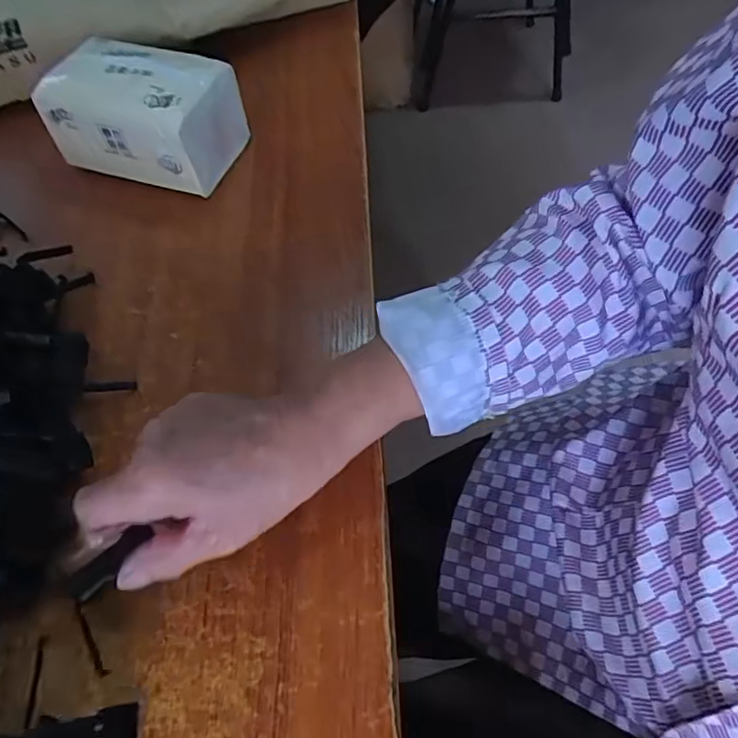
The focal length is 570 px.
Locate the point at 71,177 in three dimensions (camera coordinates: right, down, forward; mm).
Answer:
(-252, -163, 484)

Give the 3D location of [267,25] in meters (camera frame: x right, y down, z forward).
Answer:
(-0.103, -0.352, 0.583)

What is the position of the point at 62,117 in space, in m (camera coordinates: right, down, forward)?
(-0.236, -0.194, 0.440)

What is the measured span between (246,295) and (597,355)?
23.7 centimetres

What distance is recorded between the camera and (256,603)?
29.9 cm

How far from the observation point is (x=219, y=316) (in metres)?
0.397

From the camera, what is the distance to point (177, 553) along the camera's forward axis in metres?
0.274

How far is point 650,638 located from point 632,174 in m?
0.235

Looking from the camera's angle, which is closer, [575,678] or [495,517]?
[575,678]

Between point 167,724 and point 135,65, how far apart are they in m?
0.432

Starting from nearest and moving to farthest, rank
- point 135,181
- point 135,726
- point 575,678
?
1. point 135,726
2. point 575,678
3. point 135,181

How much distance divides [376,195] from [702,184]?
133.9 centimetres

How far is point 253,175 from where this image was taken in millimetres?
481

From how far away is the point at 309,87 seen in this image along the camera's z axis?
0.541m

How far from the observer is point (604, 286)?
0.999 ft

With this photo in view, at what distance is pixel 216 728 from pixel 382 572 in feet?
0.347

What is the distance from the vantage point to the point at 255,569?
0.307 metres

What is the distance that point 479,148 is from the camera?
153.5 cm

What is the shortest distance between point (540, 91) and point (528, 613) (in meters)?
1.404

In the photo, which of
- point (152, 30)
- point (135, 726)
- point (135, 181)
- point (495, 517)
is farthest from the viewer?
point (152, 30)

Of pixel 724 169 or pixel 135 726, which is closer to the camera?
pixel 724 169

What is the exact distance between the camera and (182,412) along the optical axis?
0.289m
